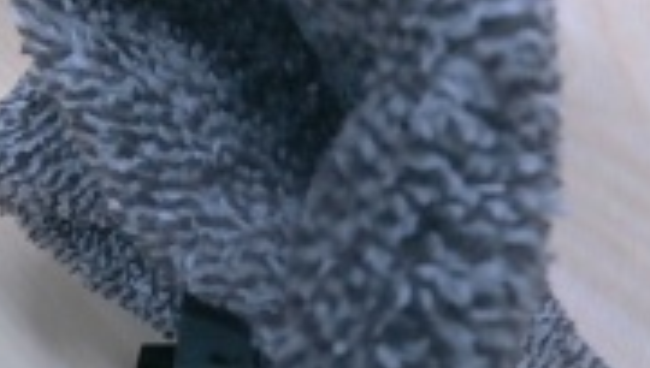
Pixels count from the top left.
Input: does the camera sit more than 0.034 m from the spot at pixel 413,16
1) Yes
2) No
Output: 1
